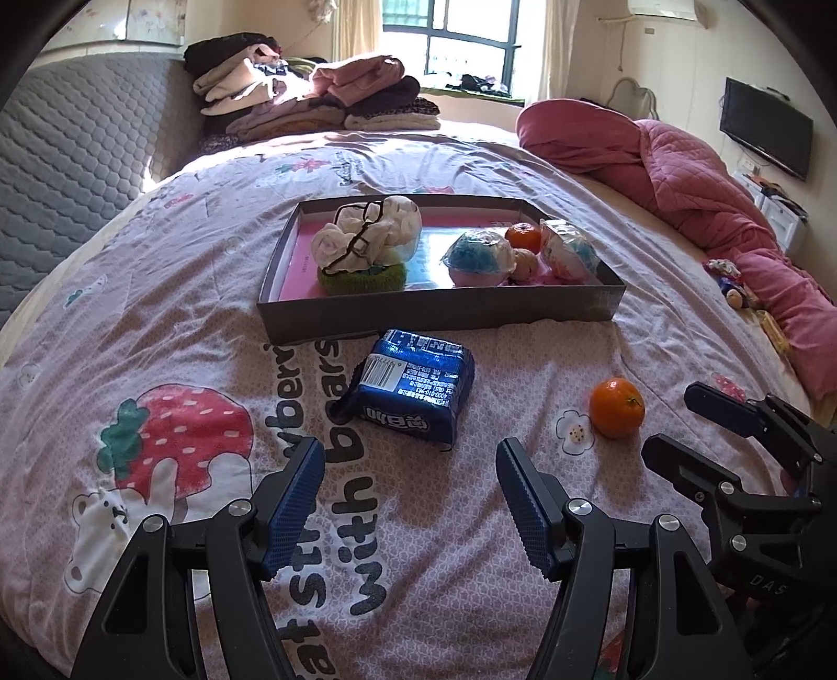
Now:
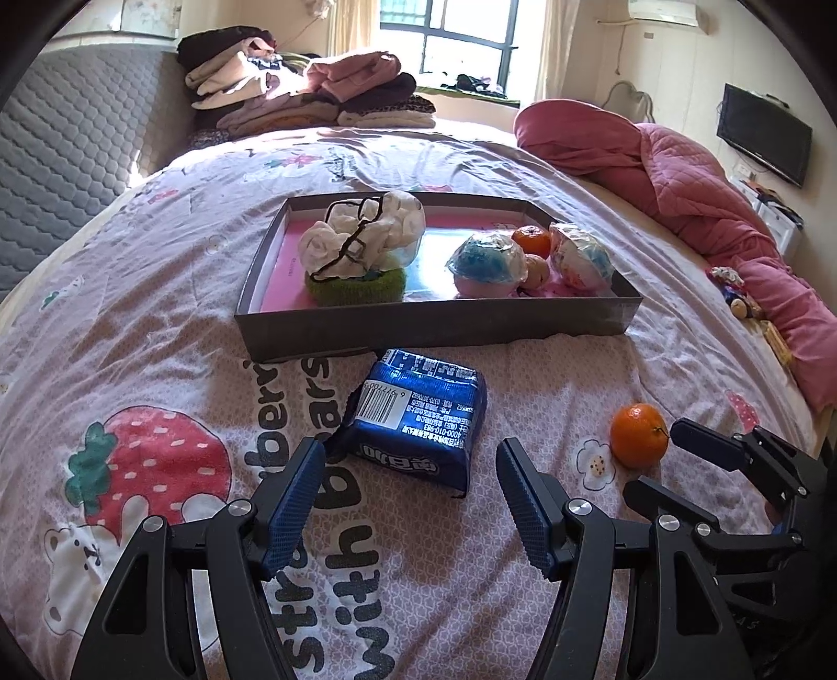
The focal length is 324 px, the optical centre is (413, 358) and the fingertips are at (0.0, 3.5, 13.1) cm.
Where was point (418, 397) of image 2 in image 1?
[412, 367]
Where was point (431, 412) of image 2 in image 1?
[422, 378]
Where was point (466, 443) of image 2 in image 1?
[452, 404]
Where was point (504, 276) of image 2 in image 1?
[492, 268]
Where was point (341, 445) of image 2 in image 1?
[347, 409]
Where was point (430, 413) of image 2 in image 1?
[422, 379]
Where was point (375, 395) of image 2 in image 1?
[376, 365]
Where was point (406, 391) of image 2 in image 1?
[402, 362]
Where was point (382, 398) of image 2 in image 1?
[382, 367]
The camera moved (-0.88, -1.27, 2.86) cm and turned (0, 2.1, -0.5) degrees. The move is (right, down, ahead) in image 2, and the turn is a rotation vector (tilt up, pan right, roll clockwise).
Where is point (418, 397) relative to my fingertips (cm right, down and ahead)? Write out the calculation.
In image 1: (412, 367)
Lens distortion: small
Without the rotation = (412, 367) rotated by (0, -2.1, 0.5) degrees = (400, 367)
Disparity in y = 367 - 397 = -30 px
Pixels from centre = 367 - 358 = 9 px
Depth = (focal length * move down - pixels from centre * move ahead) / disparity = (324 * (-1.27) - 9 * 2.86) / (-30) = (-411.48 - 25.74) / (-30) = -437.22 / (-30) = 14.6 cm
Right of the camera = (x - centre x) * depth / focal length = (418 - 413) * 14.6 / 324 = 0.2 cm
Down from the camera = (y - centre y) * depth / focal length = (397 - 358) * 14.6 / 324 = 1.8 cm
From the fingertips = (right, down, depth) - fingertips = (0.2, 1.8, 14.6) - (0.0, 3.5, 13.1) = (0.2, -1.7, 1.5) cm
Between the fingers? no
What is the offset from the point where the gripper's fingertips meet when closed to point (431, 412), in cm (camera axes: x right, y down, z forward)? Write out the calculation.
In image 1: (422, 378)
Lens distortion: small
Without the rotation = (422, 378) rotated by (0, -2.1, 0.5) degrees = (410, 378)
Disparity in y = 378 - 412 = -34 px
Pixels from centre = 378 - 358 = 20 px
Depth = (focal length * move down - pixels from centre * move ahead) / disparity = (324 * (-1.27) - 20 * 2.86) / (-34) = (-411.48 - 57.2) / (-34) = -468.68 / (-34) = 13.8 cm
Right of the camera = (x - centre x) * depth / focal length = (431 - 413) * 13.8 / 324 = 0.8 cm
Down from the camera = (y - centre y) * depth / focal length = (412 - 358) * 13.8 / 324 = 2.3 cm
From the fingertips = (right, down, depth) - fingertips = (0.8, 2.3, 13.8) - (0.0, 3.5, 13.1) = (0.8, -1.2, 0.7) cm
Between the fingers? maybe
